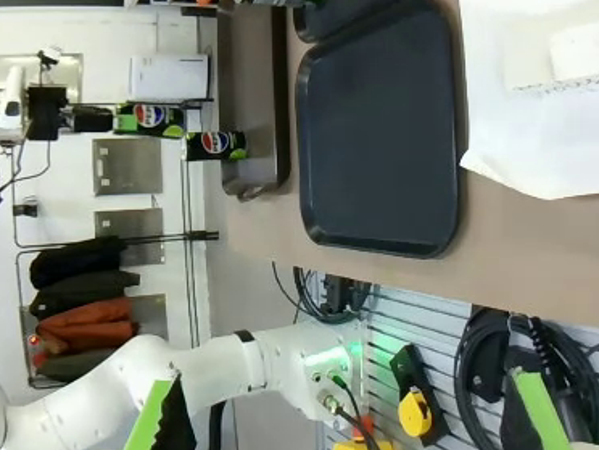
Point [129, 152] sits 184 inches from the camera.
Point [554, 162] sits 16 inches from the camera.
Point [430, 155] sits 22 inches from the camera.
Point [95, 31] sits 164 inches from the camera.
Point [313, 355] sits 40 inches from the camera.
